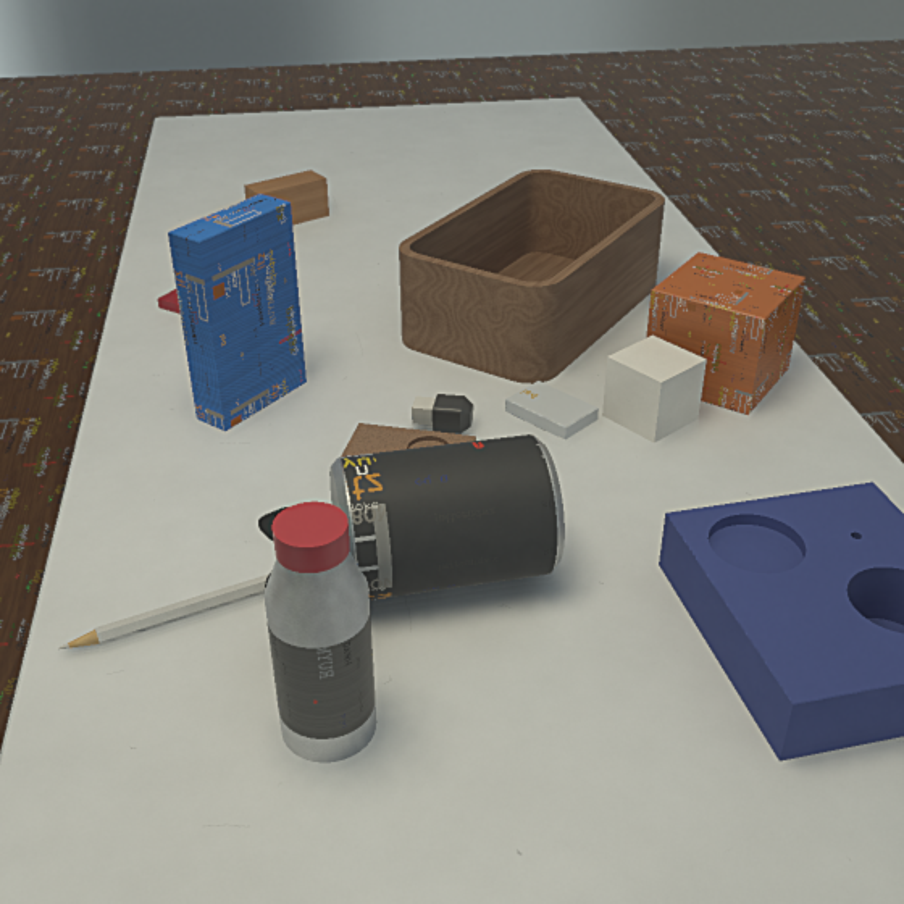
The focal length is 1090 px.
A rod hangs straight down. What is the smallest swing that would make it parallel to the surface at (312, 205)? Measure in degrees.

0

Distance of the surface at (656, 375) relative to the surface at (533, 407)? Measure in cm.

8

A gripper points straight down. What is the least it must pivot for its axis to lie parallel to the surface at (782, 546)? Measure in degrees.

89

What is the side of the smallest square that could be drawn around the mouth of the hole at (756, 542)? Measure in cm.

5

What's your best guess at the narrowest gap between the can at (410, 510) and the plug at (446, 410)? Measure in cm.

10

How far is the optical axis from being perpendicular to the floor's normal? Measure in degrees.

34

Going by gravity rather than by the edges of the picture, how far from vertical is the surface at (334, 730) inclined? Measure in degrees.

0

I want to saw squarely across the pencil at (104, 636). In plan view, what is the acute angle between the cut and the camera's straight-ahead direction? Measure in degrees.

27

